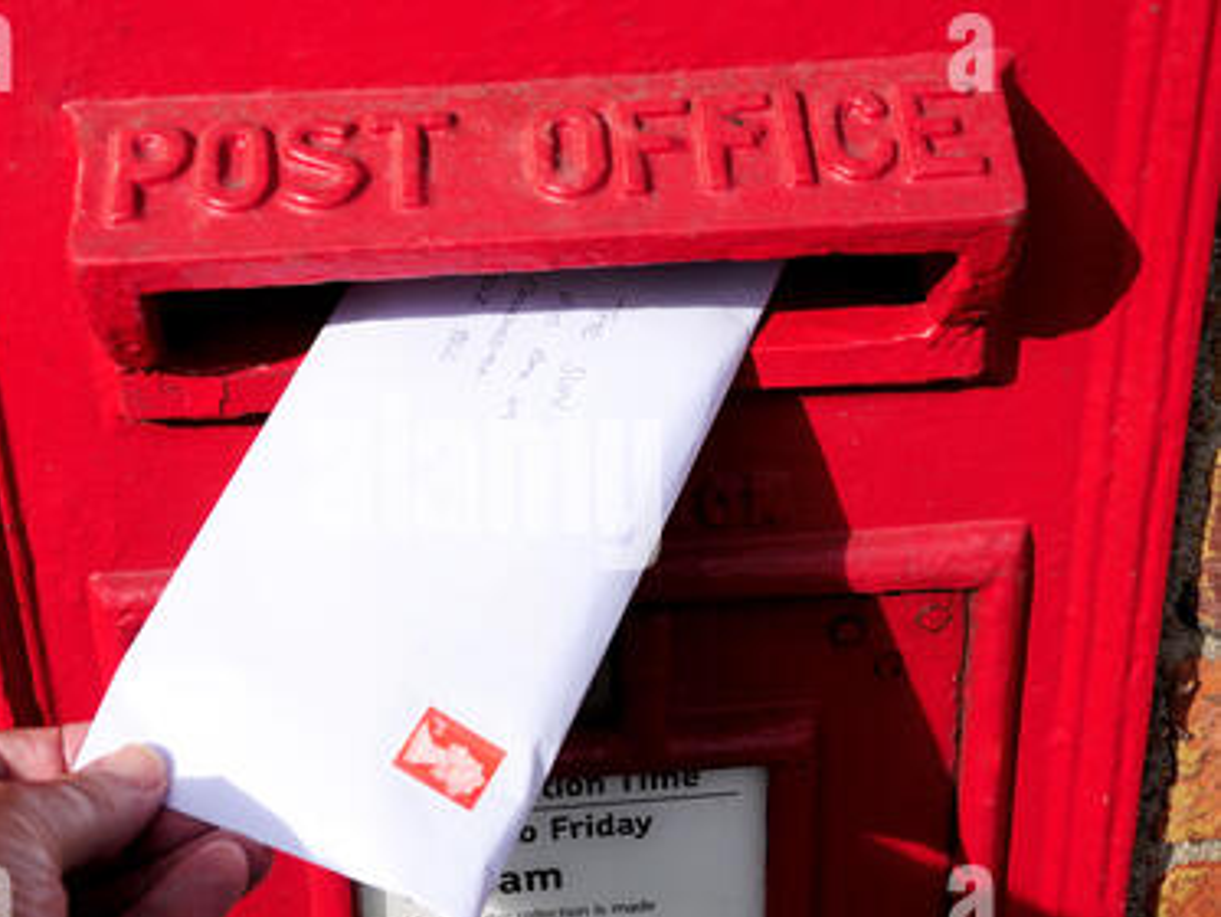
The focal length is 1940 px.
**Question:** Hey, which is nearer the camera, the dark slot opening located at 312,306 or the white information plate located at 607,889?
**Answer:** dark slot opening

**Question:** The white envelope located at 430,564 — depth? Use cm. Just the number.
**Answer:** 45.6

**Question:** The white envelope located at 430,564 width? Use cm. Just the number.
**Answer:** 9.7

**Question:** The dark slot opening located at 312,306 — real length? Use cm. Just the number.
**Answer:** 20.3

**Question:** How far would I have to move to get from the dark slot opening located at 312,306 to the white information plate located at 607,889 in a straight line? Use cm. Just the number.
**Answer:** 19.9

